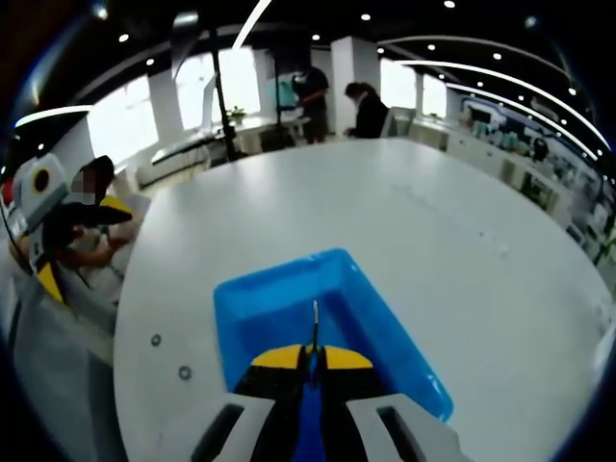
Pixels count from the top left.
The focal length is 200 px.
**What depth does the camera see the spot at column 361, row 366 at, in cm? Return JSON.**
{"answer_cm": 7.9}

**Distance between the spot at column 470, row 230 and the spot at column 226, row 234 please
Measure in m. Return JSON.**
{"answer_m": 0.428}

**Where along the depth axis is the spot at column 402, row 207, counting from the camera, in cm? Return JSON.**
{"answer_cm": 34.8}

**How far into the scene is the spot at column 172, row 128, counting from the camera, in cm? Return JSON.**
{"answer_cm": 254.7}

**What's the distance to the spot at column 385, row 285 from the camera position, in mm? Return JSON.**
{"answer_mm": 218}

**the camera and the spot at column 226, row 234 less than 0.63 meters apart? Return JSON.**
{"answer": true}

